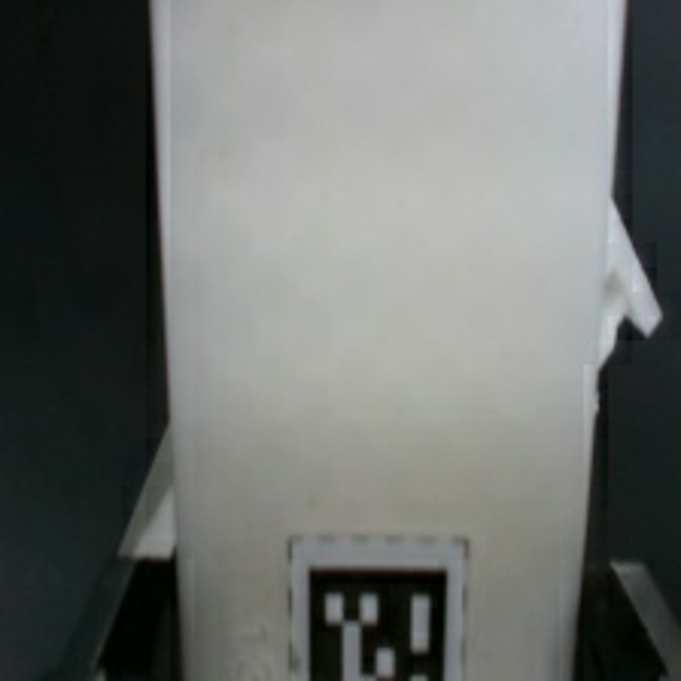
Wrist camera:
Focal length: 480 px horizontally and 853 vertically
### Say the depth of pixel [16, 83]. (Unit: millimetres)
216mm.

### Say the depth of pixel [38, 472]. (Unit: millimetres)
251mm.

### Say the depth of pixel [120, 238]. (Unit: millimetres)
230mm.

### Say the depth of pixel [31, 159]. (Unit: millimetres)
223mm.

